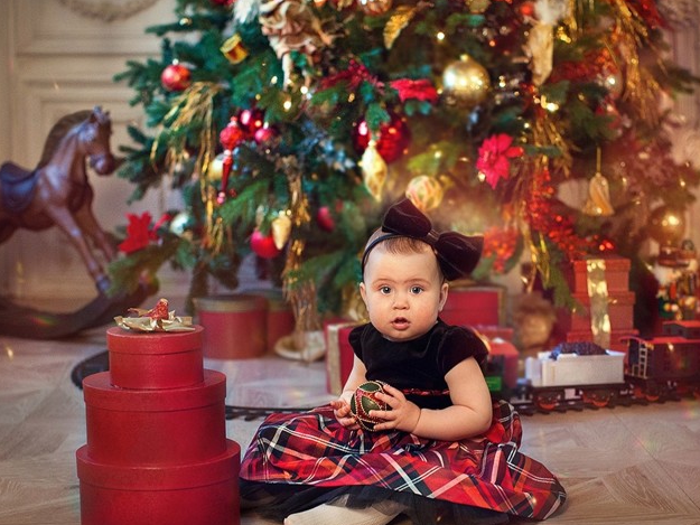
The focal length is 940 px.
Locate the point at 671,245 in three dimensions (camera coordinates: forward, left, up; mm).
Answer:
(2745, -929, 48)

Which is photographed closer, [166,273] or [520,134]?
[520,134]

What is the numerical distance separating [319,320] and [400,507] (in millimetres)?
1380

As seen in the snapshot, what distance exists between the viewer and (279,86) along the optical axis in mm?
2515

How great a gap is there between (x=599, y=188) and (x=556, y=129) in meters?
0.21

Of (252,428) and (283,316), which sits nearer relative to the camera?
(252,428)

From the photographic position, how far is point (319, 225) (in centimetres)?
280

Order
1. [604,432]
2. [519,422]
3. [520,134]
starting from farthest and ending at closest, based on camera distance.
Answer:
1. [520,134]
2. [604,432]
3. [519,422]

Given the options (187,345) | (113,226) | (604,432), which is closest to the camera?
(187,345)

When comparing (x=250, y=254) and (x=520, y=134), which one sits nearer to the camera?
(x=520, y=134)

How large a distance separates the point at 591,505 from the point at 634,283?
1407 millimetres

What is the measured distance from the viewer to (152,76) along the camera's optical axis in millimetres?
3026

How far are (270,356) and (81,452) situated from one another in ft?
5.26

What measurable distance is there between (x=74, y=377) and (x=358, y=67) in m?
1.15

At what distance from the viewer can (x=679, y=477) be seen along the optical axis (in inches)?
68.0

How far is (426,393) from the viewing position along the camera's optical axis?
5.11 ft

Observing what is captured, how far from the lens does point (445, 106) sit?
8.42 ft

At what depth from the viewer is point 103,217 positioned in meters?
3.99

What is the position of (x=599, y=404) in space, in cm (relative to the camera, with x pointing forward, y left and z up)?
(227, -60, -34)

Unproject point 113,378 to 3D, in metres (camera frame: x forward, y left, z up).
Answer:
(1.37, 0.34, -0.17)

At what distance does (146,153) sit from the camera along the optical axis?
2987mm

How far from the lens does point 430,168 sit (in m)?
2.47

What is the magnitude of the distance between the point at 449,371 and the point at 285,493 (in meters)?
0.34
